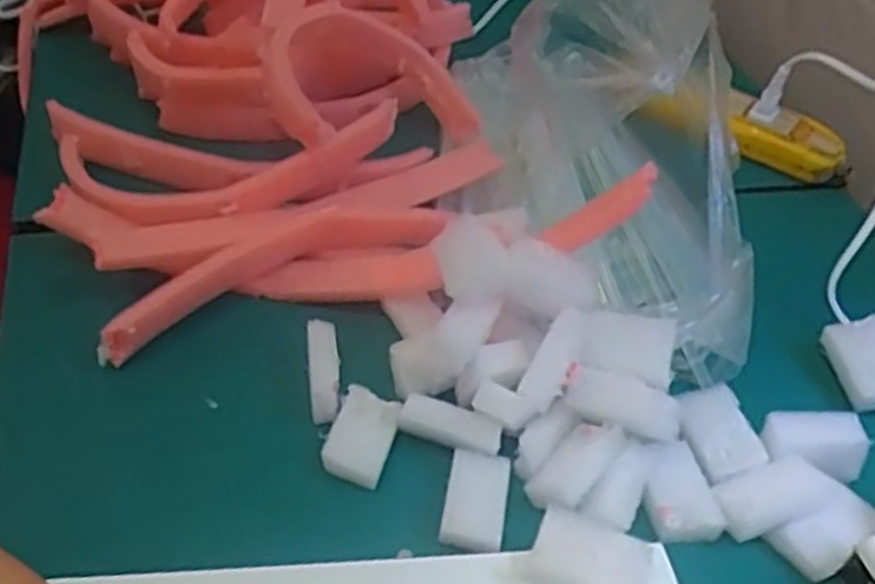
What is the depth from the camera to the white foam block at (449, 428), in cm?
44.8
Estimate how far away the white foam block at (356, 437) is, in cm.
45.0
